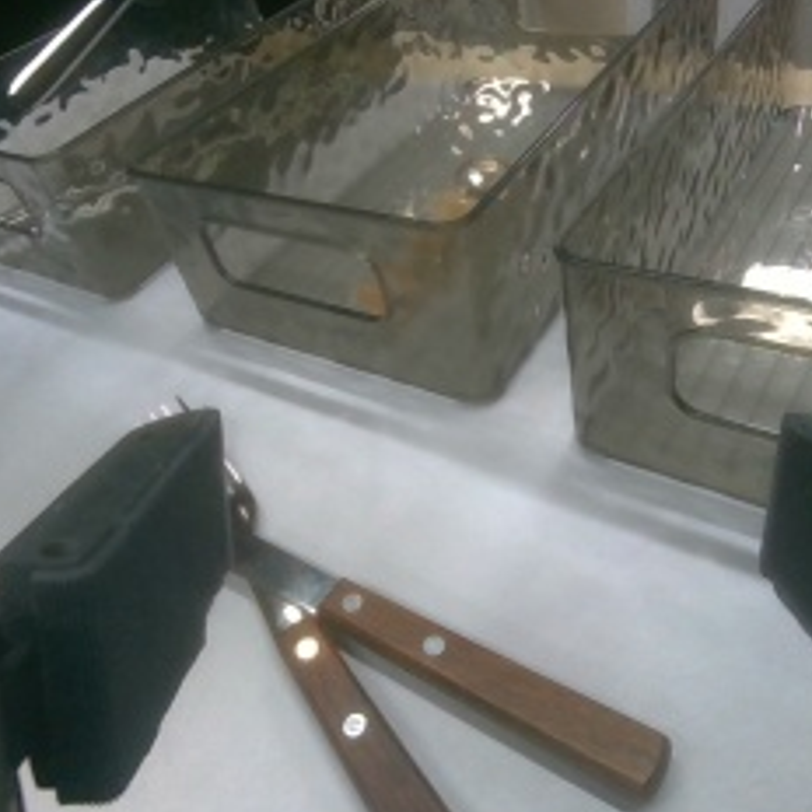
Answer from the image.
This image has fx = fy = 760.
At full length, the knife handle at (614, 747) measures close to 3.7 inches.
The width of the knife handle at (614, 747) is 0.5 inches.
